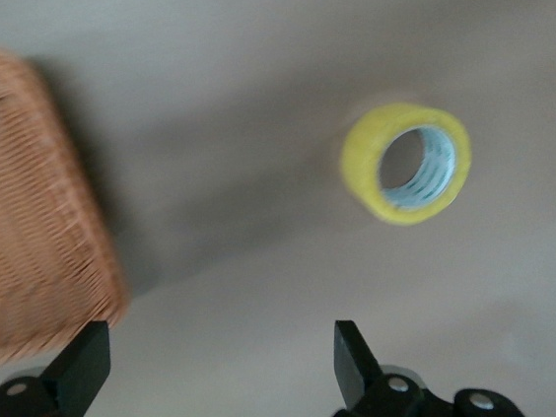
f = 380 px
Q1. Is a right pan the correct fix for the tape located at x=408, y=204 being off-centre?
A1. yes

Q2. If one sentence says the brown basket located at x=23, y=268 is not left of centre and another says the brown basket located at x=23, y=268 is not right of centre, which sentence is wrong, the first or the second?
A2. the first

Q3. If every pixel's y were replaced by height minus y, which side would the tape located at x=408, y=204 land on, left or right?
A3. right

